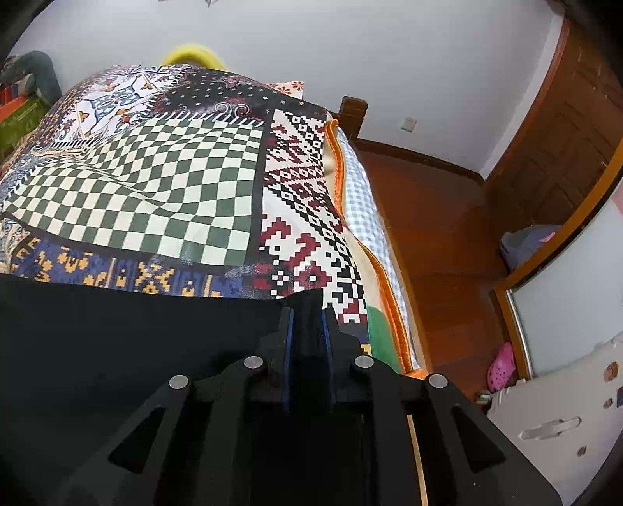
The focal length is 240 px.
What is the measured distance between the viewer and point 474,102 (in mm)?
1001

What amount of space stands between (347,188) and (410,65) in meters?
1.164

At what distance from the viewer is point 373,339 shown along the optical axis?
0.134 meters

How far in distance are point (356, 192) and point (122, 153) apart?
32.2 centimetres

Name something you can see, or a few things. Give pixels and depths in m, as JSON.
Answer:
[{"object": "bed", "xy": [155, 187], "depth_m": 0.163}]

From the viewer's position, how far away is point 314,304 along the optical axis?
12.6 cm

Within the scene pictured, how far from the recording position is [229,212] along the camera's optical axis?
163 mm

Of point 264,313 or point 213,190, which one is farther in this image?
point 213,190

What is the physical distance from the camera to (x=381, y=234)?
0.333 metres

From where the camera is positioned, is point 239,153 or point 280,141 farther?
point 280,141

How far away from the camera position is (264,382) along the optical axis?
6.9cm

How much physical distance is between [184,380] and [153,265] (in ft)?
0.308

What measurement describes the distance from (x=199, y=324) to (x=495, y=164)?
2.059 m

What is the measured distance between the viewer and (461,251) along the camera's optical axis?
1022 millimetres

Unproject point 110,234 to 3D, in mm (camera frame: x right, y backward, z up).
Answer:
(-139, -131, 18)

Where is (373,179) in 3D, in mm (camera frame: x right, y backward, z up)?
(363, -1187, 417)

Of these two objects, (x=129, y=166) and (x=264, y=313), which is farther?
(x=129, y=166)

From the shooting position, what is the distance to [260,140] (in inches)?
8.93
